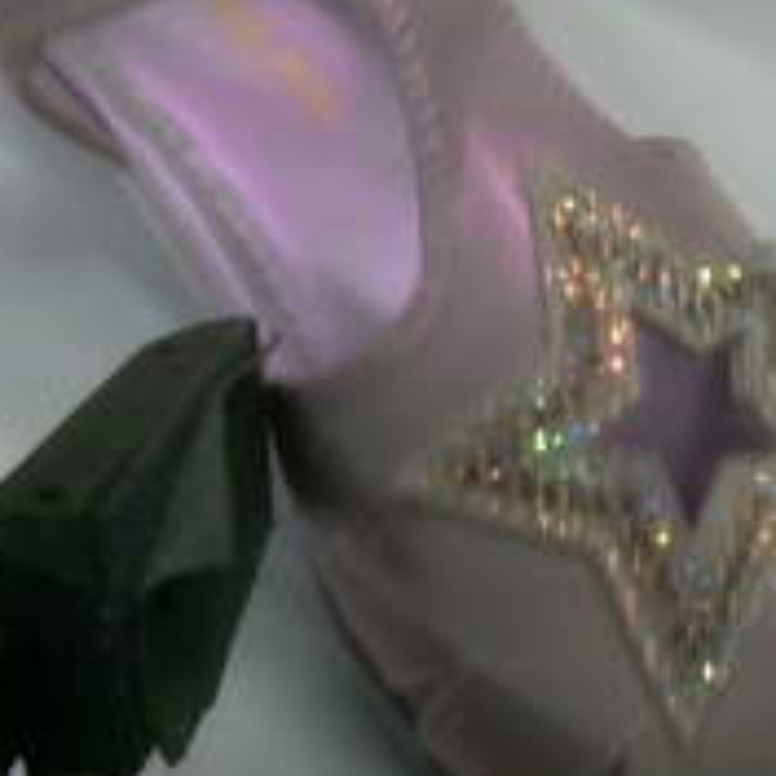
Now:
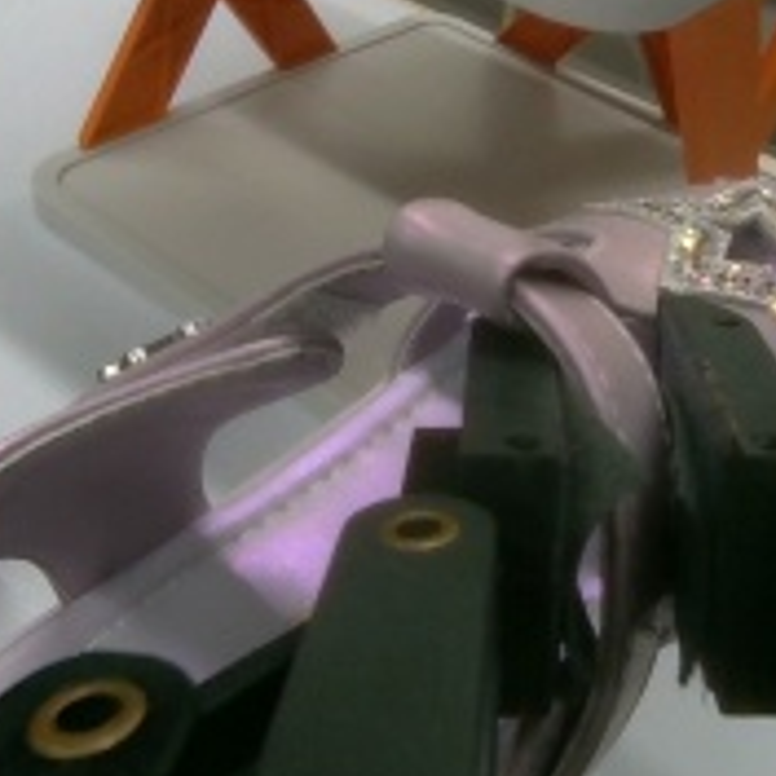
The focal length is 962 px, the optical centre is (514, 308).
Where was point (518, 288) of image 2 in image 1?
moved
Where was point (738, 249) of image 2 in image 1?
moved
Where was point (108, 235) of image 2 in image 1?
out of view
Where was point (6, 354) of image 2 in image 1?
out of view
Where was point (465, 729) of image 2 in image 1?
on the gripper
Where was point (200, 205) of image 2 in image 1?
out of view
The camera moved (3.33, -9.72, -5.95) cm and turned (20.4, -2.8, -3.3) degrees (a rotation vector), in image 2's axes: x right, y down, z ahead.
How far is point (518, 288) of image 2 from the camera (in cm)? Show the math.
Match in image 1: it moved, so can't triangulate
Depth: about 10.1 cm
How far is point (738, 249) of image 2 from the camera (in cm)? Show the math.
Match in image 1: it moved, so can't triangulate
Depth: about 15.1 cm
